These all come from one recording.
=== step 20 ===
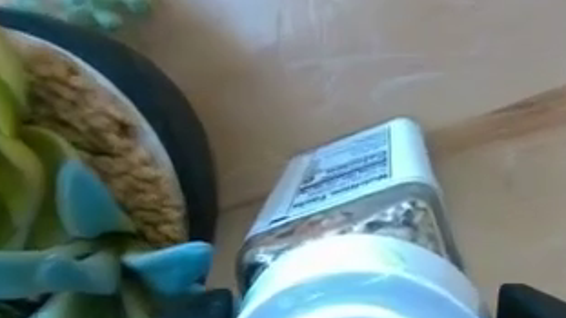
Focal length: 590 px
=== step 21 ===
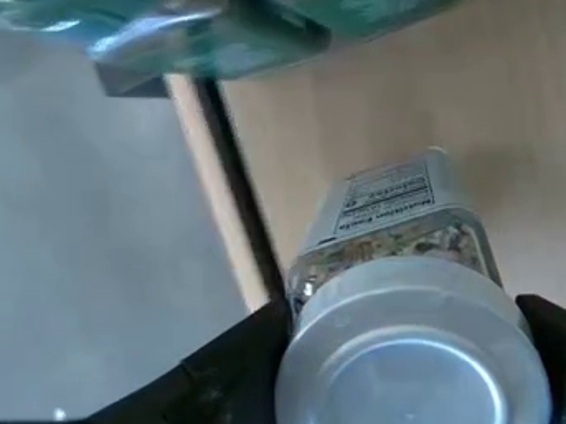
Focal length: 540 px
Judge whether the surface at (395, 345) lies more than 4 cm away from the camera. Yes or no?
yes
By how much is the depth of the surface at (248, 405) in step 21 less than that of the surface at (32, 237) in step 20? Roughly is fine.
6 cm
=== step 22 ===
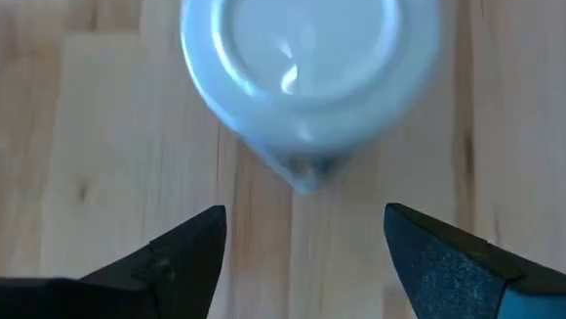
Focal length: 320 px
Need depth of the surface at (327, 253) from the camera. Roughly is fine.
around 15 cm
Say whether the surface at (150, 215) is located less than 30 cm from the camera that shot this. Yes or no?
yes
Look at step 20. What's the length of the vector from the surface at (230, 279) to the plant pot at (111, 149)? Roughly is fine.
around 9 cm
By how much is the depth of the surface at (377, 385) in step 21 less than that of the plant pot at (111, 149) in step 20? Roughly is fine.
5 cm
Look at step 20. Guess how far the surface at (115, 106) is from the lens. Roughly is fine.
around 13 cm
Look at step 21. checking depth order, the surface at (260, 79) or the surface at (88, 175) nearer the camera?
the surface at (260, 79)
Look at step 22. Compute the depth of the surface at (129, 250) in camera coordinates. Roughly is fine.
around 16 cm
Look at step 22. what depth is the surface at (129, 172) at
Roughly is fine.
around 16 cm
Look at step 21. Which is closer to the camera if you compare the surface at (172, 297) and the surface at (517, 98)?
the surface at (517, 98)
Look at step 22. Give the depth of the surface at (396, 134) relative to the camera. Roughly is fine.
around 16 cm
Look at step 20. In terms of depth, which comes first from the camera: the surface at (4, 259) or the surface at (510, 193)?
the surface at (4, 259)
